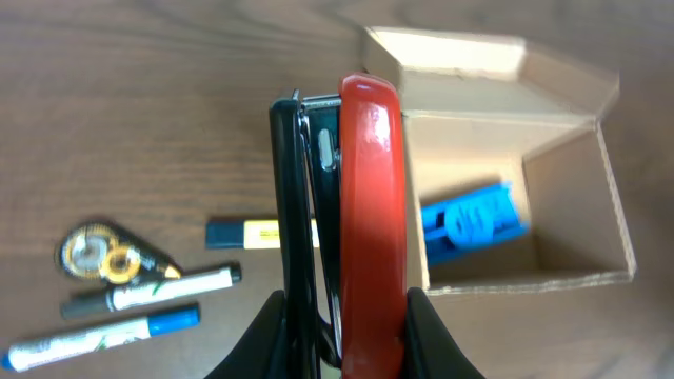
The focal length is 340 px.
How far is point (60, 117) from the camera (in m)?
0.31
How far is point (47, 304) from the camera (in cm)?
27.7
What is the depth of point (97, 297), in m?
0.28
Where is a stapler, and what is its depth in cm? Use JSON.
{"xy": [382, 338], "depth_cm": 7.4}
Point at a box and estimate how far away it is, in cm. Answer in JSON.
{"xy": [507, 103], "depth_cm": 32.3}
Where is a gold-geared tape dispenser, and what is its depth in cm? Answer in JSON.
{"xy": [101, 253], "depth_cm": 28.5}
